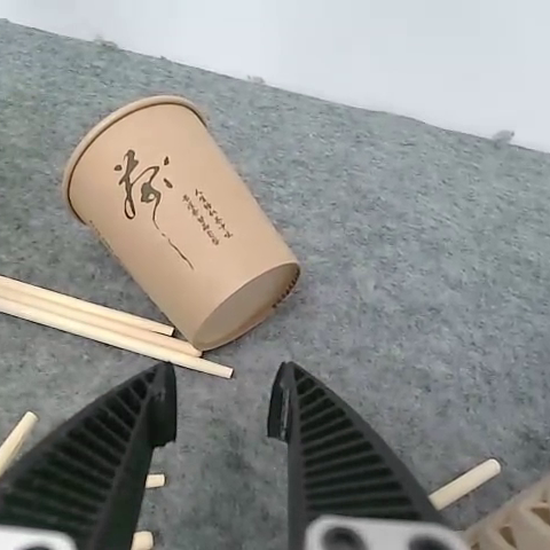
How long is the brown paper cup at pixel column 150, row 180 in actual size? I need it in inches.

About 4.1 in.

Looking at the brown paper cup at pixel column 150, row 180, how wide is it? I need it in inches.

Probably around 2.3 in.

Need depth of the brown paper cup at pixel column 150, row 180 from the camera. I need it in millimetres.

Roughly 196 mm from the viewpoint.

